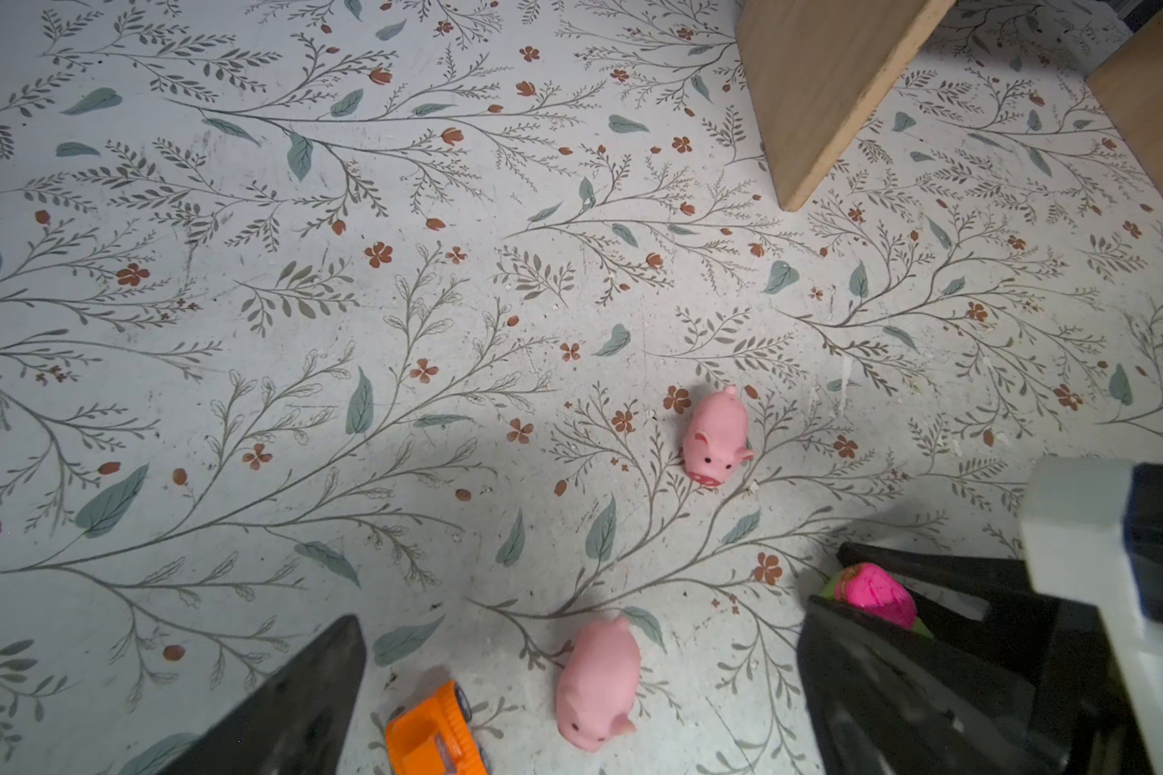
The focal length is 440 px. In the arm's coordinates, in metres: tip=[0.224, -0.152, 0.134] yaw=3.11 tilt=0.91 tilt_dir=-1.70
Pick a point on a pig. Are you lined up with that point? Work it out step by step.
Pig: at (598, 683)
Spot straight below the gripper: (543, 624)
Offset right in the picture ≈ 0.022 m
Offset up in the picture ≈ -0.020 m
Picture right, in the arm's axes = (cos(yaw), sin(yaw)) = (cos(3.11), sin(3.11)) = (-1.000, 0.032)
Picture up, in the arm's axes = (-sin(yaw), cos(yaw)) = (-0.032, -1.000)
Move = offset right · picture right + offset up · picture up = 0.022 · (-1.000, 0.032) + (-0.020) · (-0.032, -1.000) = (-0.021, 0.021) m
Target = tip + move = (0.224, -0.152) + (-0.021, 0.021) = (0.203, -0.131) m
Distance to move = √((-0.021)² + 0.021²) = 0.030 m
Lined up (within 0.02 m)? 0.030 ≥ 0.02, so no
